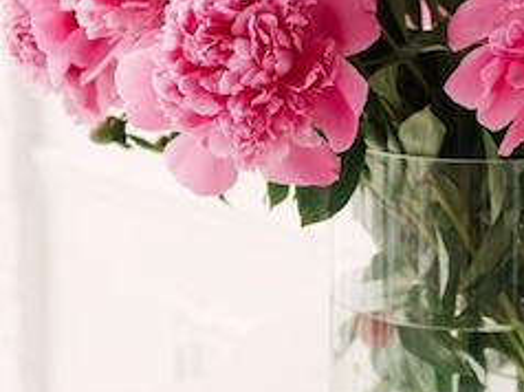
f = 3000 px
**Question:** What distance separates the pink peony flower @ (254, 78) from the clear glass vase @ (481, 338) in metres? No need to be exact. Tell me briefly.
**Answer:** Straight line: 0.2m.

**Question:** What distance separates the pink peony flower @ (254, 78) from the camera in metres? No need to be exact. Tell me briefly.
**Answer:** About 1.5m.

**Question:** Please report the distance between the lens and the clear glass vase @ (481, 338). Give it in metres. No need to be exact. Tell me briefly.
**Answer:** The clear glass vase @ (481, 338) sits about 1.6m away.

